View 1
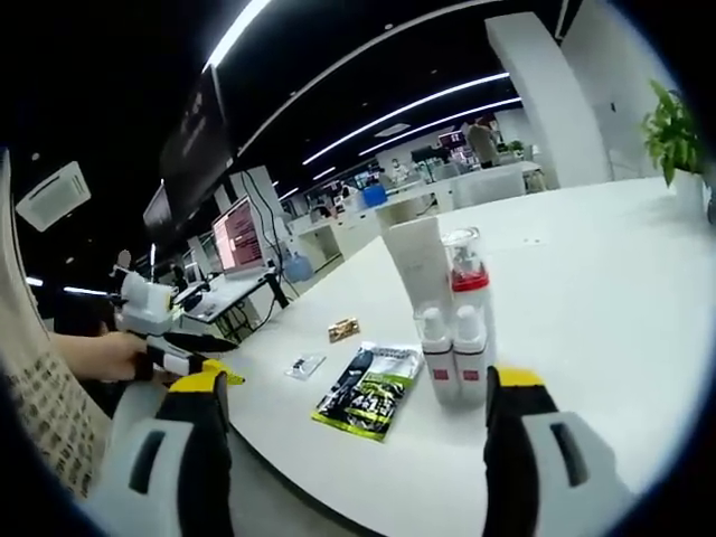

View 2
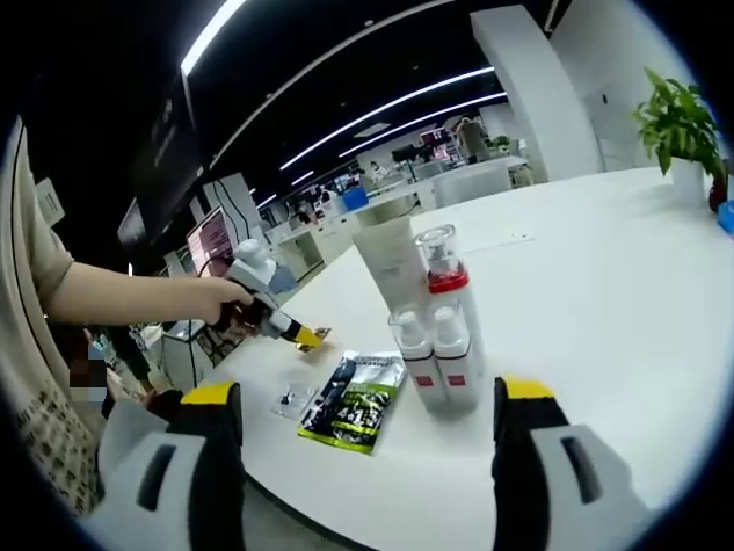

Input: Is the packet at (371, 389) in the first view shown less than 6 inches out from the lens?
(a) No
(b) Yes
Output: a
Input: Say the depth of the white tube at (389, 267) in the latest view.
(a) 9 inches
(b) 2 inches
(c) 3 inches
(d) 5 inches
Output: a
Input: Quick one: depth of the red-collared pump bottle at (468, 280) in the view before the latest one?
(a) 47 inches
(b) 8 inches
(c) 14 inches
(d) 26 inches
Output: b
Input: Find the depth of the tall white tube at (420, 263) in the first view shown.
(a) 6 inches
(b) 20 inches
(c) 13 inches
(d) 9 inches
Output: d
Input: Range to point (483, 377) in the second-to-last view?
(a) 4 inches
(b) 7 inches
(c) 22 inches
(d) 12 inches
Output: b
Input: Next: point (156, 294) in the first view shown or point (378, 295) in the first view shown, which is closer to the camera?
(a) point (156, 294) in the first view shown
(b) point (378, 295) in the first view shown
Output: a
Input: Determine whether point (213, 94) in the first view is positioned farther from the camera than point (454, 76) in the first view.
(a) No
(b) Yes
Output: a
